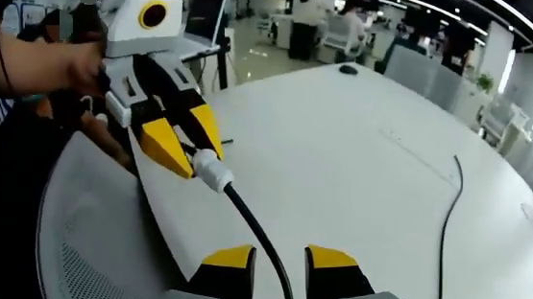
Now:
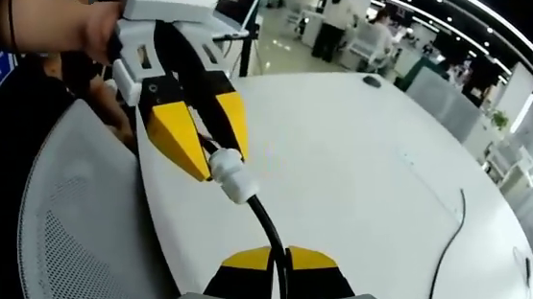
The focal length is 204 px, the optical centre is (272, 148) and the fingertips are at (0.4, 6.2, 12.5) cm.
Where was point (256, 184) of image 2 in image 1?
[230, 174]
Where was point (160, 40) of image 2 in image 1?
[139, 71]
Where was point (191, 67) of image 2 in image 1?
[167, 89]
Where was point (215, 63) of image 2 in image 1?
[186, 83]
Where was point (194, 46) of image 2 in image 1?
[167, 71]
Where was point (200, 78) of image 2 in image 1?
[176, 97]
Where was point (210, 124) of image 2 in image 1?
[189, 132]
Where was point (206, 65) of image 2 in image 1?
[180, 86]
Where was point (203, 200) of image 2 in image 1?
[200, 201]
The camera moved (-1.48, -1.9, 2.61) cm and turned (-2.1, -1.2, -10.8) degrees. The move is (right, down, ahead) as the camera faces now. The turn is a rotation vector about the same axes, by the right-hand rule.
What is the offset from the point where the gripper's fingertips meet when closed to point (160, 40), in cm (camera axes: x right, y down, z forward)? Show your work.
Match in image 1: (139, 71)
Lens distortion: too large to triangulate
Estimated depth: about 13.2 cm
Right of the camera: about -9.2 cm
Down from the camera: about -8.9 cm
Offset = (right, down, depth) - fingertips = (-9.2, -8.9, 13.2) - (0.4, 6.2, 12.5) = (-9.6, -15.1, 0.7) cm
Between the fingers? no
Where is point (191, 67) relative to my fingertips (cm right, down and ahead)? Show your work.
Match in image 1: (167, 89)
Lens distortion: too large to triangulate
Estimated depth: about 13.6 cm
Right of the camera: about -6.1 cm
Down from the camera: about -6.1 cm
Offset = (right, down, depth) - fingertips = (-6.1, -6.1, 13.6) - (0.4, 6.2, 12.5) = (-6.5, -12.3, 1.1) cm
Between the fingers? no
